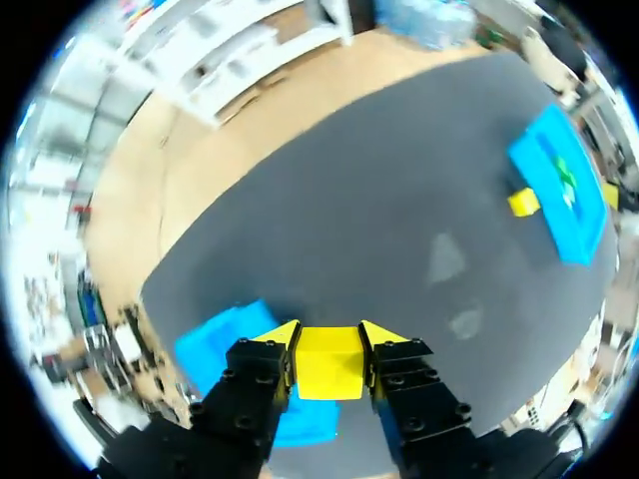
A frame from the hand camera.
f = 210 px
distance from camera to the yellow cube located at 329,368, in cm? 8.9 cm.
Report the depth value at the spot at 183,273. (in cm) 31.2 cm.
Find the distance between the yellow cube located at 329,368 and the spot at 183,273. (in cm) 34.6 cm.
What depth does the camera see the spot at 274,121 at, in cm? 107.4 cm.
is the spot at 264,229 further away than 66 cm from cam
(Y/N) N.
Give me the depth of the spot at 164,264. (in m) 0.323 m.
